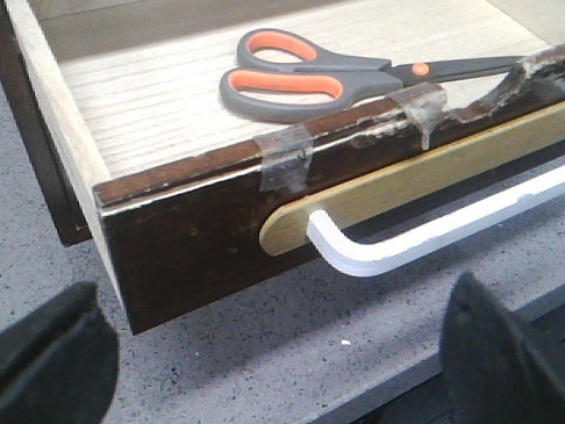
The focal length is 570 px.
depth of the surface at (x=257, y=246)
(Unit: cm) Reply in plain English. The camera is separated from the surface at (x=257, y=246) by 22.4 cm.
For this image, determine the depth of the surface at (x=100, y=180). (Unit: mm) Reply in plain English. The depth of the surface at (x=100, y=180) is 198 mm.
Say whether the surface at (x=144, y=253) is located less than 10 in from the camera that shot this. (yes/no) Yes
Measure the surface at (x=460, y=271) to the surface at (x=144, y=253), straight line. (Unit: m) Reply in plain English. Measured point to point, the surface at (x=460, y=271) and the surface at (x=144, y=253) are 0.259 m apart.
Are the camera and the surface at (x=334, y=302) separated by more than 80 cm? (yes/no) No
